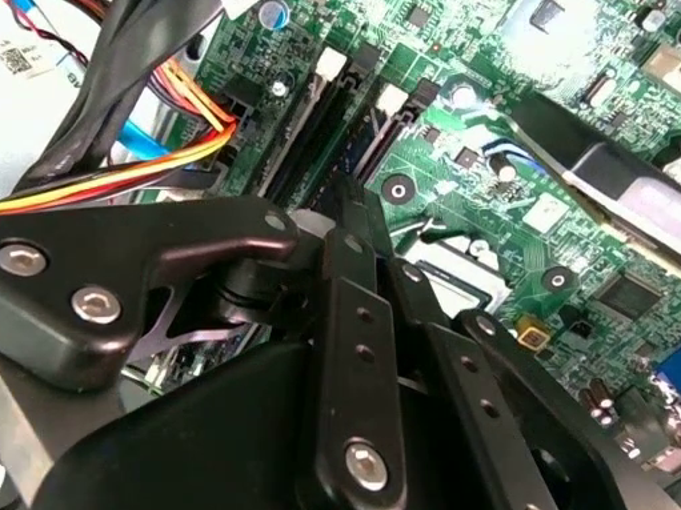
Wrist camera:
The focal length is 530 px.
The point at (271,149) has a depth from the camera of 17 cm.
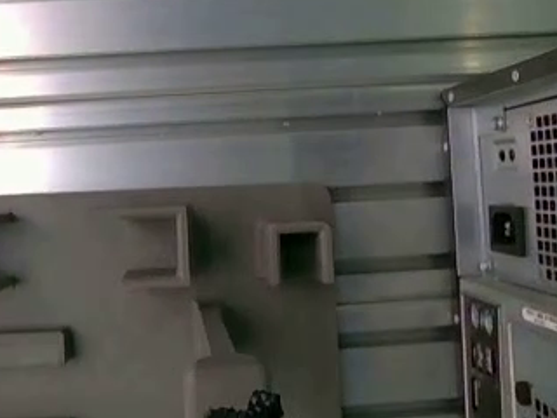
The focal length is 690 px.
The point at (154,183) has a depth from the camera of 37 cm.
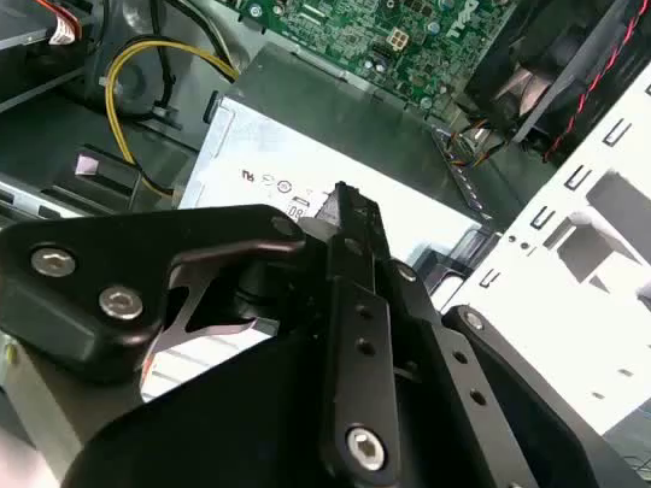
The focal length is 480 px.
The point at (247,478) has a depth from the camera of 6 cm.
